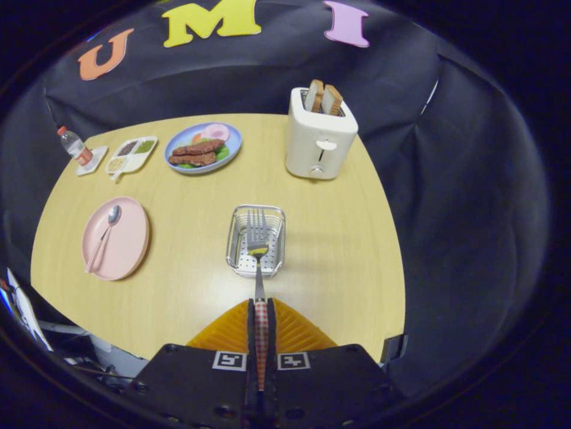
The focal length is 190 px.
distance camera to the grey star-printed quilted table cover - Grey star-printed quilted table cover not found
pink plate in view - True
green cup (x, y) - Not in view
